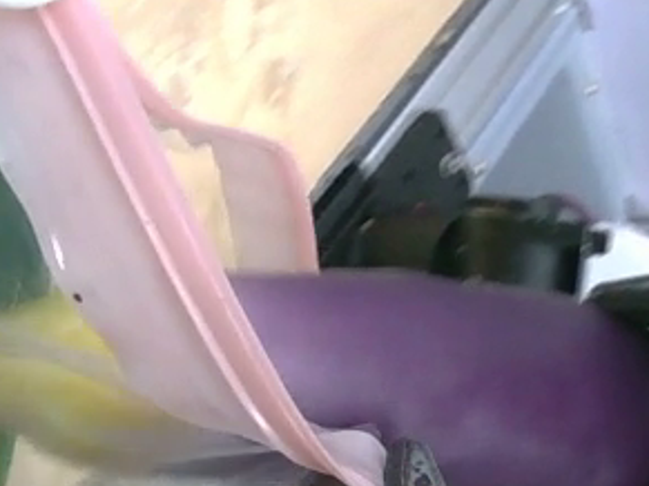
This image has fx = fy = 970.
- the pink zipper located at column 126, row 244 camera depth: 0.126 metres
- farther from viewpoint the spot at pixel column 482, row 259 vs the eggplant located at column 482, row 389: the spot at pixel column 482, row 259
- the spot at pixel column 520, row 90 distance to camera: 0.668 metres
